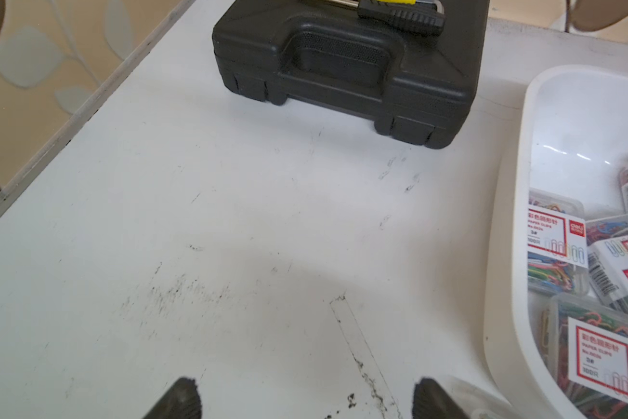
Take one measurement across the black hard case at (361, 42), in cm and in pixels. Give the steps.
True size ≈ 22.4 cm
Edge pixels: (221, 17), (479, 64)
Apparent size = √((479 − 221)² + (64 − 17)²) = 262 px
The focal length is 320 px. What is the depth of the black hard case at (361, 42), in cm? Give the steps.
Depth = focal length × true size / apparent size = 320 × 22.4 / 262 = 27.4 cm
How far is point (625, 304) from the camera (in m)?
0.204
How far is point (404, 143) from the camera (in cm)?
30.1
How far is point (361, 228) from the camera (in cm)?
26.0
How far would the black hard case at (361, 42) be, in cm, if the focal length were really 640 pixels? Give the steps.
Depth = focal length × true size / apparent size = 640 × 22.4 / 262 = 54.7 cm
